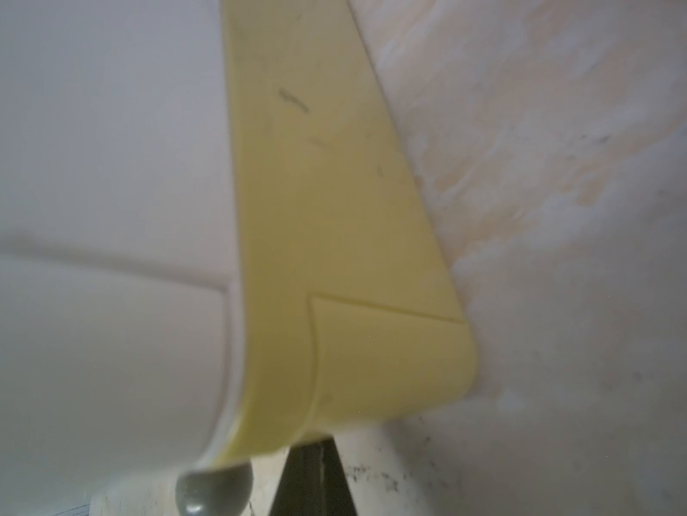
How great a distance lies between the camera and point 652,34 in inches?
3.04

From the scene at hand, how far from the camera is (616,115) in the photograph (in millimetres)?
78

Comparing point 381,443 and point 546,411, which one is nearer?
point 546,411

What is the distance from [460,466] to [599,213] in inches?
2.83

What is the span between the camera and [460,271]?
0.095 meters

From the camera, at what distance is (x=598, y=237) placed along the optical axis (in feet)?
0.247

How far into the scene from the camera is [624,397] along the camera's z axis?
6.7 cm

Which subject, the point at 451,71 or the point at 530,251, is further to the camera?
the point at 451,71

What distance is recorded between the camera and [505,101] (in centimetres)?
9.6

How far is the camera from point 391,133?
11.7 centimetres

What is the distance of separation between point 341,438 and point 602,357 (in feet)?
0.287

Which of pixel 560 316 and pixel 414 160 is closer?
pixel 560 316

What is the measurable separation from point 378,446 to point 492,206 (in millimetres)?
85

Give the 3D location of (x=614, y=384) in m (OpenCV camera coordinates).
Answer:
(0.058, 0.026, 0.068)

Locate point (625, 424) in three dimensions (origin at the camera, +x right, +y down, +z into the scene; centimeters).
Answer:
(5.9, 3.3, 6.6)

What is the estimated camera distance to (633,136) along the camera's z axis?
0.075 metres

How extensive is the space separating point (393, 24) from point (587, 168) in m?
0.100
